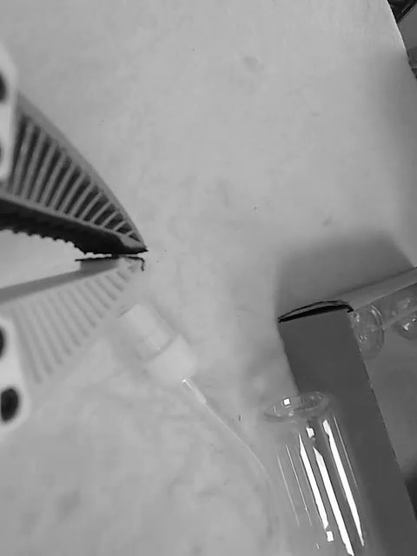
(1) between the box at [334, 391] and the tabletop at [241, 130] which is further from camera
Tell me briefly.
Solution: The tabletop is the farther one.
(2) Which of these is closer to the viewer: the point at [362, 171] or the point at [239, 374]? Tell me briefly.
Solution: The point at [239, 374] is nearer the lens.
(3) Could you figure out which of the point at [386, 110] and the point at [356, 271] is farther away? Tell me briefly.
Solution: The point at [386, 110] sits farther back.
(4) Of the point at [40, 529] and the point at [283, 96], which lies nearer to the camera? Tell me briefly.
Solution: That would be the point at [40, 529].
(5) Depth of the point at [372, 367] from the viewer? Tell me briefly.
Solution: It's roughly 12.3 inches from the lens.
